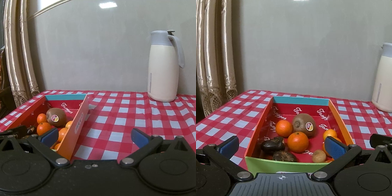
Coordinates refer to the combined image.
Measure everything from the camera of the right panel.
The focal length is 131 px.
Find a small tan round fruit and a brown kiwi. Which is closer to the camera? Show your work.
Small tan round fruit: pixel (319, 156), depth ≈ 20.6 cm
Brown kiwi: pixel (304, 125), depth ≈ 26.1 cm
Compare the depths: 20.6 < 26.1
Answer: small tan round fruit
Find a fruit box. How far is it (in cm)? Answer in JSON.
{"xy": [265, 163], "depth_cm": 15.4}
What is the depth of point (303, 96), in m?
0.528
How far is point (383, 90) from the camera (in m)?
0.370
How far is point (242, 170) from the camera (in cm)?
6.4
